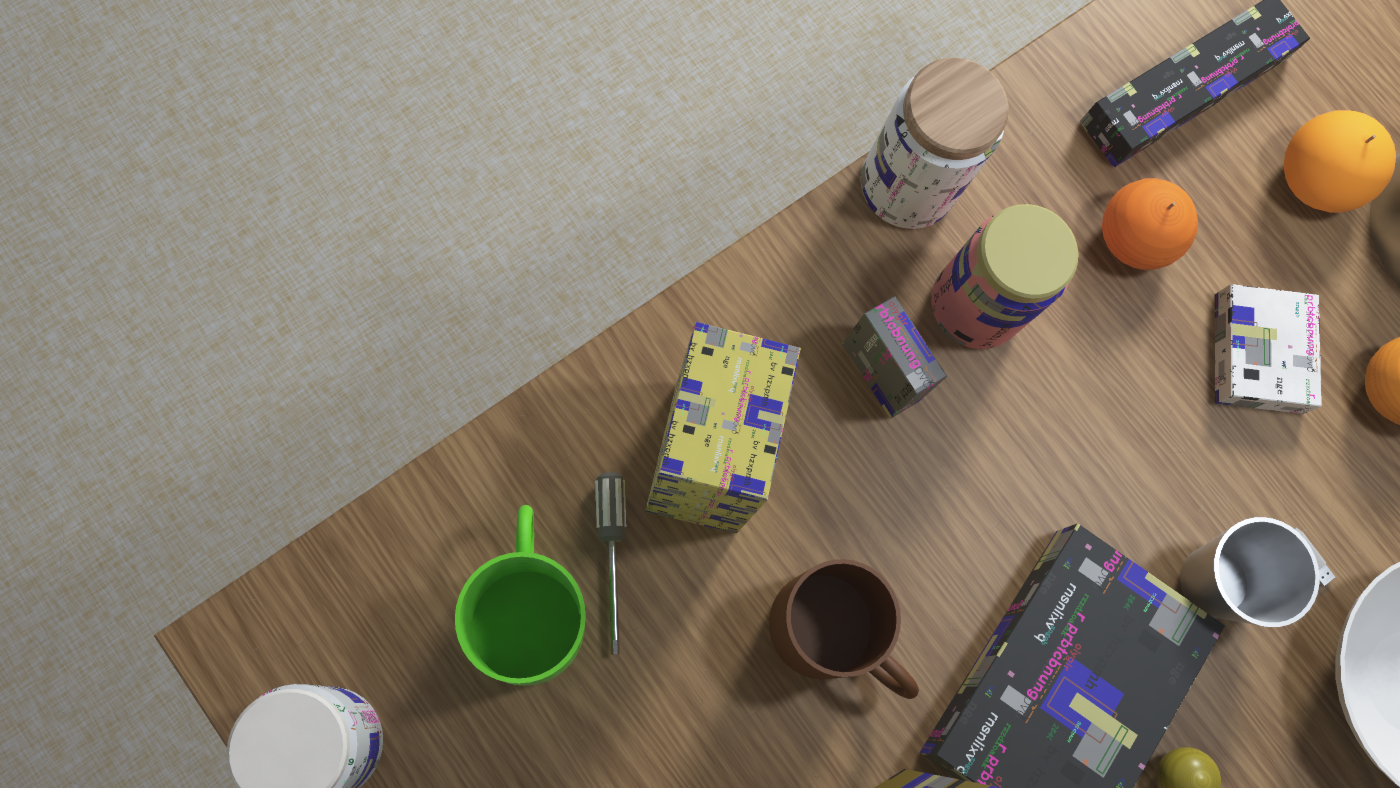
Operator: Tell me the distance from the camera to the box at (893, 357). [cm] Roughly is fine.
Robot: I'd estimate 90 centimeters.
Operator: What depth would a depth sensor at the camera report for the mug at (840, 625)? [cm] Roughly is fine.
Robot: Looks like 93 centimeters.
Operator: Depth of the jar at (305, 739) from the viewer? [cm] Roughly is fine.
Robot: 75 centimeters or so.
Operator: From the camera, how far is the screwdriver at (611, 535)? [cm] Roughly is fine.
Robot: Its depth is about 91 centimeters.
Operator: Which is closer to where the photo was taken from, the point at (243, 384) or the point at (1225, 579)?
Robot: The point at (1225, 579) is the nearer one.
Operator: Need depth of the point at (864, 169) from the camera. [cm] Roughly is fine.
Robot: I'd estimate 99 centimeters.
